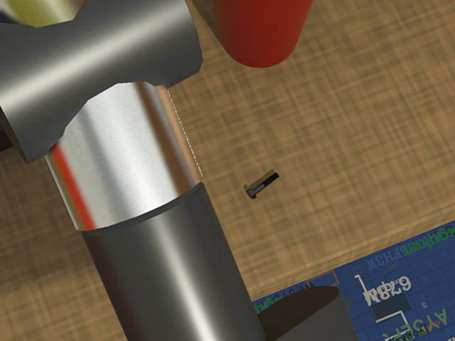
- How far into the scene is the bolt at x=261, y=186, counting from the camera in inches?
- As far as I can tell, the bolt at x=261, y=186 is 26.8 inches from the camera.
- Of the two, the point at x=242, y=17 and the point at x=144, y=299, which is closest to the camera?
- For the point at x=242, y=17 versus the point at x=144, y=299, closer to the camera is the point at x=144, y=299.
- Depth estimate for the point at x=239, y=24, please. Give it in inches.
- The point at x=239, y=24 is at a depth of 25.9 inches.
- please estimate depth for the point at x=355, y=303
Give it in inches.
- From the lens, the point at x=355, y=303 is about 56.6 inches away.
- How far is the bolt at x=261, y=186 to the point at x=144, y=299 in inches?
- A straight line from the bolt at x=261, y=186 to the point at x=144, y=299 would be 10.6 inches long.
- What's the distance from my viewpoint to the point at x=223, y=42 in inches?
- The point at x=223, y=42 sits 28.0 inches from the camera.
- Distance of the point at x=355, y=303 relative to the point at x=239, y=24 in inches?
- The vector from the point at x=239, y=24 to the point at x=355, y=303 has a length of 32.9 inches.
